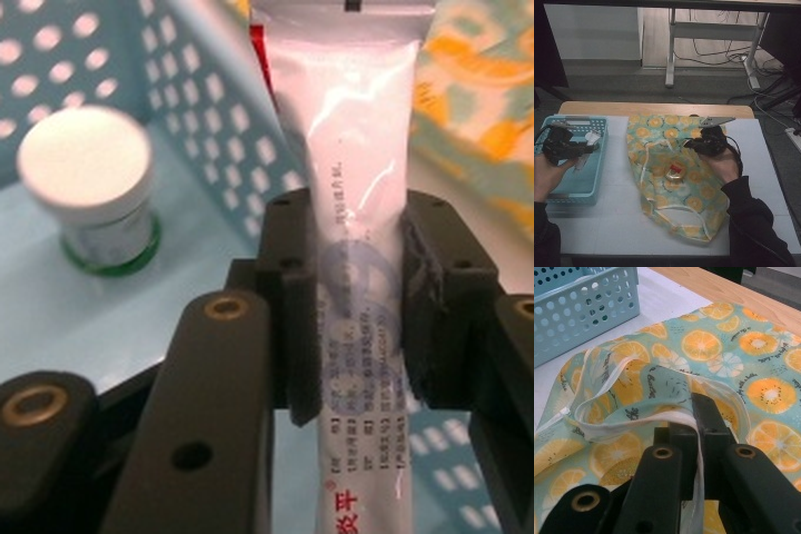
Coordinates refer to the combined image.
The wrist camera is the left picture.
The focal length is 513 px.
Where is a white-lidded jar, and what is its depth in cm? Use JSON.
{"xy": [86, 177], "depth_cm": 16.2}
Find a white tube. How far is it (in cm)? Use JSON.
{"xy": [358, 130], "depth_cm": 9.1}
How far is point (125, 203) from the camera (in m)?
0.167
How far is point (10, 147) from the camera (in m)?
0.212
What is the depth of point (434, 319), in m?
0.083
